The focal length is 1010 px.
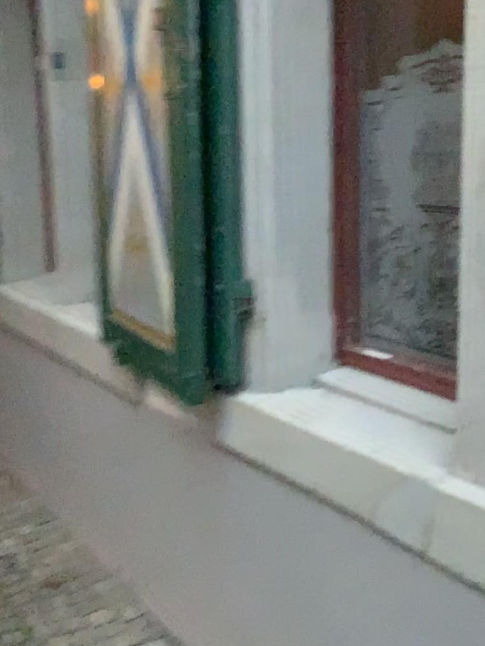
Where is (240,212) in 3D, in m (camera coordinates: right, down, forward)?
(0.00, -0.25, 2.28)

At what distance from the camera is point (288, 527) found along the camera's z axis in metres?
2.18

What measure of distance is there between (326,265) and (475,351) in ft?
2.63

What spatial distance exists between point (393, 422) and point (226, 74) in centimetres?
85

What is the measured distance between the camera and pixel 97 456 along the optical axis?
10.7ft

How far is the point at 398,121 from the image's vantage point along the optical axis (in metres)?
2.13

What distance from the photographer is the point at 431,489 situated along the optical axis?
170 centimetres

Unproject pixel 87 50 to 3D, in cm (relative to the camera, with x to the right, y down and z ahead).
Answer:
(-43, -75, 280)

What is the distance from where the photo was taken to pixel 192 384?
2.38 metres

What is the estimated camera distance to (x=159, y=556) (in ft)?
9.38

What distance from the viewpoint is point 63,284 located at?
395cm

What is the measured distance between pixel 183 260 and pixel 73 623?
4.33 ft

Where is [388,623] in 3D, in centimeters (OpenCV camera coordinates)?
(27, 55, 187)

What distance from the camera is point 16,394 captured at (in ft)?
13.5

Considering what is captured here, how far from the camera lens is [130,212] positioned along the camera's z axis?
8.37 feet
